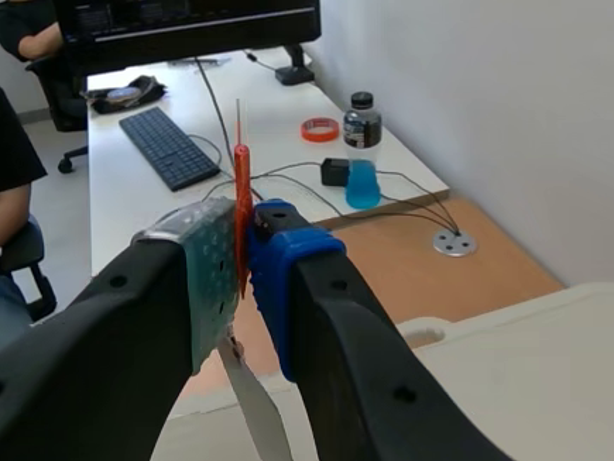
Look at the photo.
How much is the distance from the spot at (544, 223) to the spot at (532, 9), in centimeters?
33.0 cm
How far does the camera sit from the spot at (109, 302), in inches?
3.3 in
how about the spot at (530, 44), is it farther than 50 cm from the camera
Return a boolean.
True
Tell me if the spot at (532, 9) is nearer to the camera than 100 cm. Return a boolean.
True
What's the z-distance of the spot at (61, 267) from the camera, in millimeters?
2092 mm
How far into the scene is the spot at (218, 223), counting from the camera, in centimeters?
11.7 cm
